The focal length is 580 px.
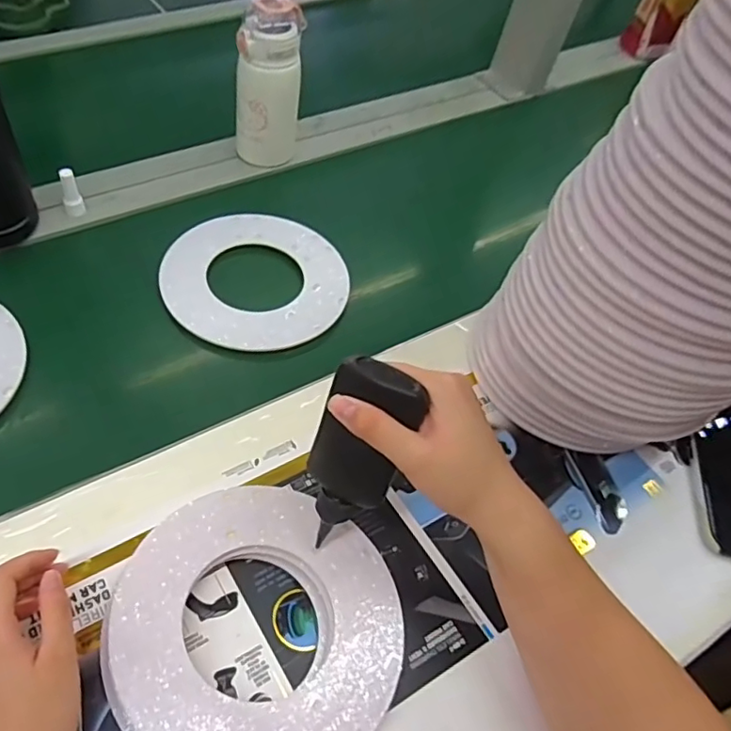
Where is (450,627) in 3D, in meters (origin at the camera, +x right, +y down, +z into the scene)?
(0.061, 0.195, 0.425)

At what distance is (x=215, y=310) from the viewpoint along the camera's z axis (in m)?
0.565

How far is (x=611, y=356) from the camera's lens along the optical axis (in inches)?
20.03

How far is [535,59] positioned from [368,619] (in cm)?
84.9

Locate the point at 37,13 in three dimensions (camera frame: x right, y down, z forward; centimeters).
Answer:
(-48.2, -51.2, 83.2)

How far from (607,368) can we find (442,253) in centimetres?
62.2

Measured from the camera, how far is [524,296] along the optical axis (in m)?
0.532

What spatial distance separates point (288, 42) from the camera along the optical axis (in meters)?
0.648

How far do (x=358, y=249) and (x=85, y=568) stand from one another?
2.731ft

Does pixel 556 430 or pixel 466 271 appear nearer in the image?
pixel 556 430

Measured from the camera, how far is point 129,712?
1.062ft

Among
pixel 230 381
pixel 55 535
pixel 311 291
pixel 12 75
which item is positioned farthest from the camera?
pixel 12 75

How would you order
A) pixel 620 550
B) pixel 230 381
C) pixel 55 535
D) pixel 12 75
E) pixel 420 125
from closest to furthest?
pixel 55 535
pixel 620 550
pixel 230 381
pixel 420 125
pixel 12 75

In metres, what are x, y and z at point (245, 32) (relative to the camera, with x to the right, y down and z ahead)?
(-0.129, -0.342, 0.621)

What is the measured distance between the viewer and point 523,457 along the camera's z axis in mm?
532

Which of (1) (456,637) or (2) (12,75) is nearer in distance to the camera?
(1) (456,637)

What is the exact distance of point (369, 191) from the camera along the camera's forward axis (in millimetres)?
1061

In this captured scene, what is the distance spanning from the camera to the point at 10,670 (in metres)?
0.288

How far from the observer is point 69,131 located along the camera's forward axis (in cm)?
105.9

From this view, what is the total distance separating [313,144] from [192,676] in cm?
63.7

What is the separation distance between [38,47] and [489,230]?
30.30 inches

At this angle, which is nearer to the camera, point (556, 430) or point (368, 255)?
point (556, 430)

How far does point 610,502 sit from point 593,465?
0.037 m
